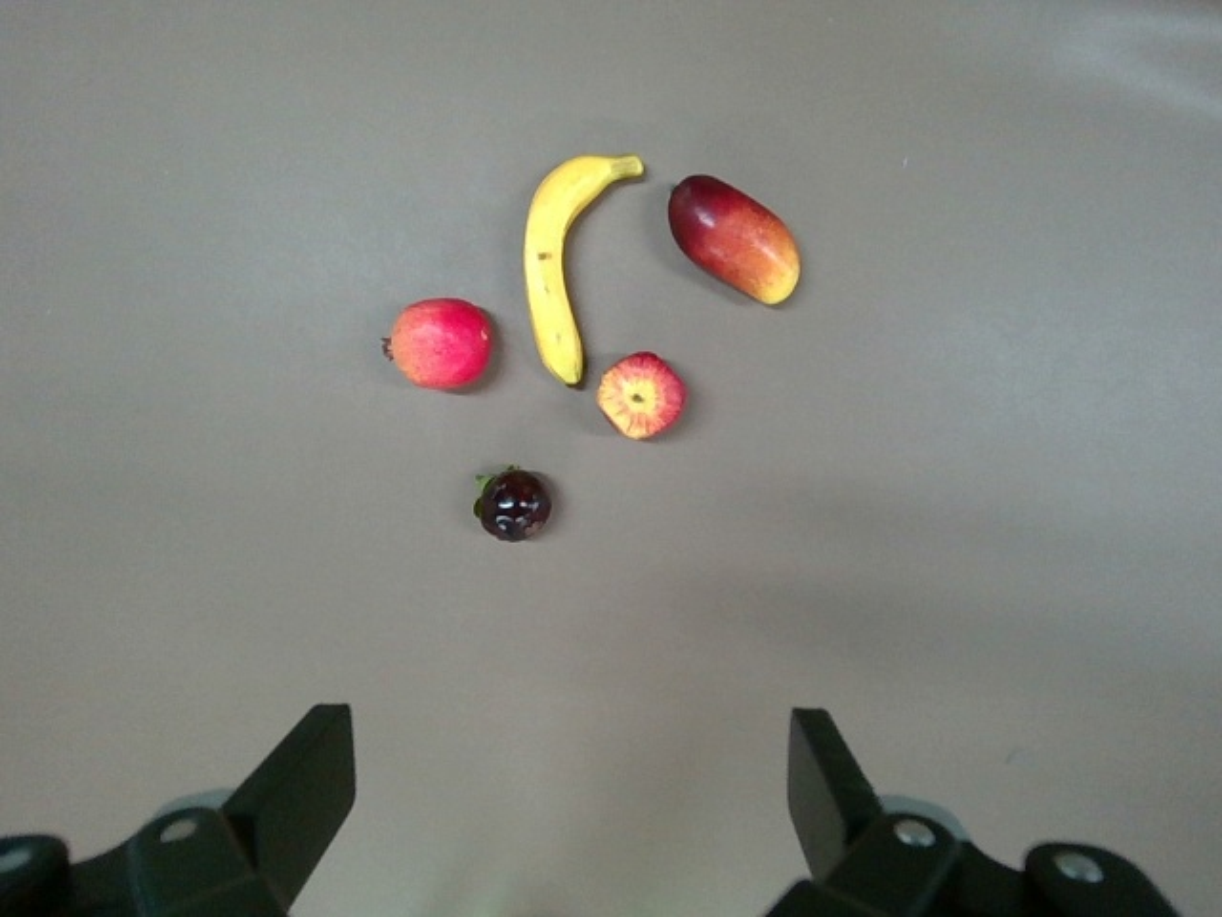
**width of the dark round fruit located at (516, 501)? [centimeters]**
6.0 centimetres.

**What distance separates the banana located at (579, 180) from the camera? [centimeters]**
58.5 centimetres.

